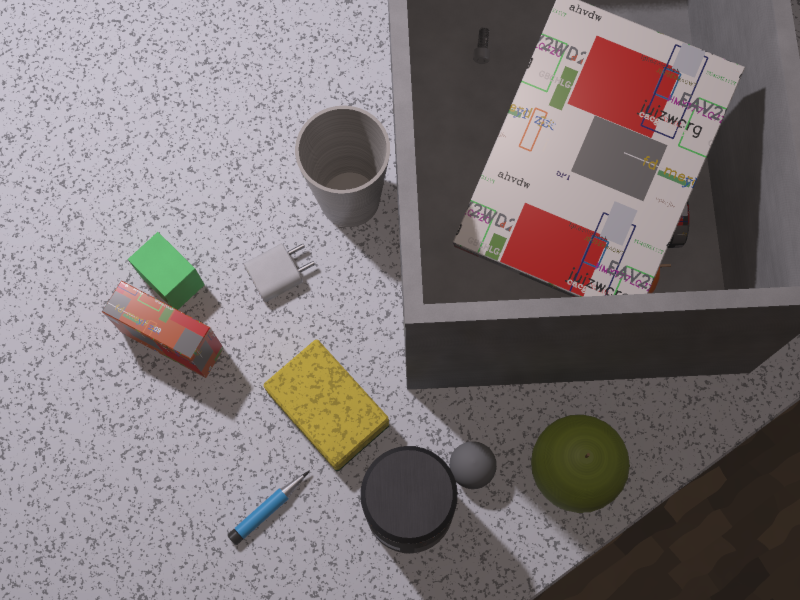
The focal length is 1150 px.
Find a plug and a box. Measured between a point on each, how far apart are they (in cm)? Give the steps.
Plug: at (275, 271), depth ≈ 101.8 cm
Box: at (597, 154), depth ≈ 87.9 cm
Offset in the image plane ≈ 27.4 cm
Depth offset = 101.8 - 87.9 = 13.9 cm
Straight-line distance = √(offset in the image plane² + depth offset²) = √(27.4² + 13.9²) = 30.7 cm
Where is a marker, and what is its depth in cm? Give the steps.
Pixel: (264, 510)
Edges: (231, 540), (309, 470)
Apparent span = √((309 - 231)² + (540 - 470)²) = 105 px
Actual span ≈ 8.7 cm
Distance = focal length · actual span / apparent span = 1150 · 8.7 / 105 = 95.3 cm
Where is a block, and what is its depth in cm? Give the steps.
Pixel: (166, 271)
Edges: (141, 246), (191, 296)
Apparent span = √((191 - 141)² + (296 - 246)²) = 71 px
Actual span ≈ 6.3 cm
Distance = focal length · actual span / apparent span = 1150 · 6.3 / 71 = 102.0 cm
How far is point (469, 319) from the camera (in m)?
0.797
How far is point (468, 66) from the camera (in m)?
1.092
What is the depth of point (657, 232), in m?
0.875
